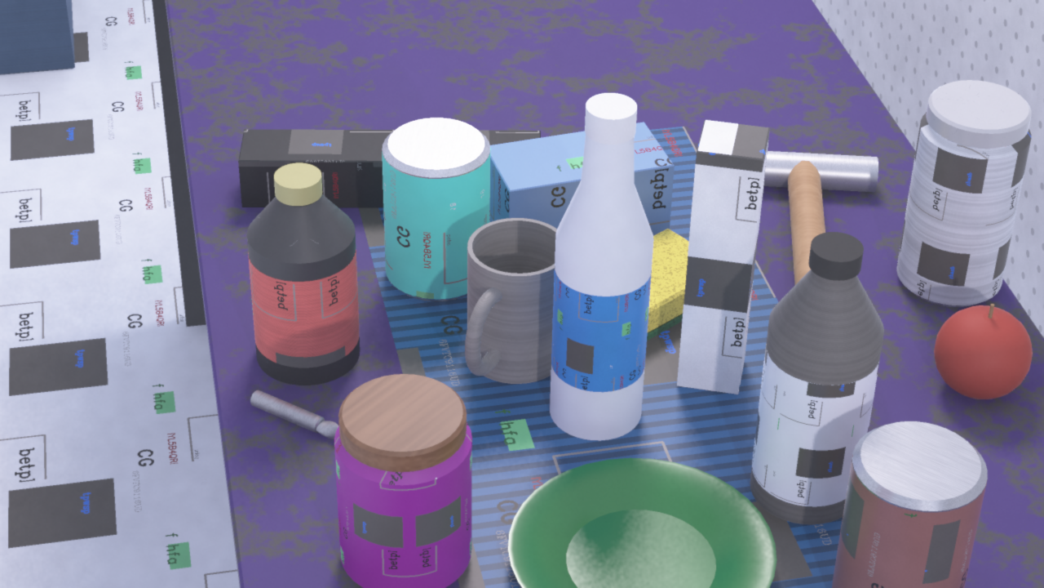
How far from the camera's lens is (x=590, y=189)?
115.9cm

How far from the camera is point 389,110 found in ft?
5.17

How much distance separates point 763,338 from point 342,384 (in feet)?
0.96

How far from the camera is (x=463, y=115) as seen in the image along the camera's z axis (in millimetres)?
1571

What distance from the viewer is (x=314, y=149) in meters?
1.45

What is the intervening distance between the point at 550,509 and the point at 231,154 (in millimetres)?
480

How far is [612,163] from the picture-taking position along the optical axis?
1145 mm

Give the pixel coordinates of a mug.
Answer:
(510,300)

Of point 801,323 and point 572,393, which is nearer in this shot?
point 801,323

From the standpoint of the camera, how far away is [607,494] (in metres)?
1.20

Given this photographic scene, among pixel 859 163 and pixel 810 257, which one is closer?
pixel 810 257

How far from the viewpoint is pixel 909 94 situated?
81.69 inches

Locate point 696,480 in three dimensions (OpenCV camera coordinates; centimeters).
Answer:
(10.8, 11.5, 120.1)

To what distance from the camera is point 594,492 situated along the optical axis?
3.923 ft

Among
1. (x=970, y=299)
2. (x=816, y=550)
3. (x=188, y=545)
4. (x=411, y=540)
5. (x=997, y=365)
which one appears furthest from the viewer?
(x=188, y=545)

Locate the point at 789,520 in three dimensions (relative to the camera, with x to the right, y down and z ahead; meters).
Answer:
(0.164, 0.139, 1.193)

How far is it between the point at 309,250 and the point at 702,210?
0.817 feet

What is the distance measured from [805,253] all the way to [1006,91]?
0.583 ft
